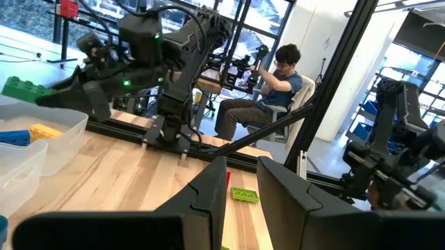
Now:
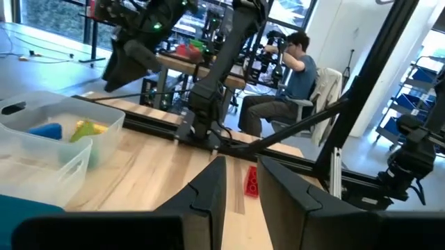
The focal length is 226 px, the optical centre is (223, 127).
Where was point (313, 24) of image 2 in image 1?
[288, 33]
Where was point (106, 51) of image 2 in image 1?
[79, 52]
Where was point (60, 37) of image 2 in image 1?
[26, 34]
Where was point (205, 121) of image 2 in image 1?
[174, 125]
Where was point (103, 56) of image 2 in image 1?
[75, 57]
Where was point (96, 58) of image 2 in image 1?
[66, 59]
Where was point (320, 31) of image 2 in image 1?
[295, 40]
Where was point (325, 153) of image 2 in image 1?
[292, 156]
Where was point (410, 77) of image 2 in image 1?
[375, 85]
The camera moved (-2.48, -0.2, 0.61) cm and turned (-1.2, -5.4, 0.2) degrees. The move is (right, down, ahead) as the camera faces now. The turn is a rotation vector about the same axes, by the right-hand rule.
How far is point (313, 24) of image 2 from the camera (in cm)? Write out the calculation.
Same point in image 1: (288, 33)
Lens distortion: small
With the camera's turn undone = (288, 33) rotated by (1.2, 5.4, -0.2) degrees = (312, 24)
Disparity in x = 312 - 313 = -1 px, too small to triangulate
Estimated depth ~ 360.3 cm
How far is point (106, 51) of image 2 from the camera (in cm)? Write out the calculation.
Same point in image 1: (79, 52)
Lens distortion: small
With the camera's turn undone = (79, 52) rotated by (1.2, 5.4, -0.2) degrees = (106, 51)
Disparity in x = 106 - 106 = 0 px, too small to triangulate
Estimated depth ~ 407.6 cm
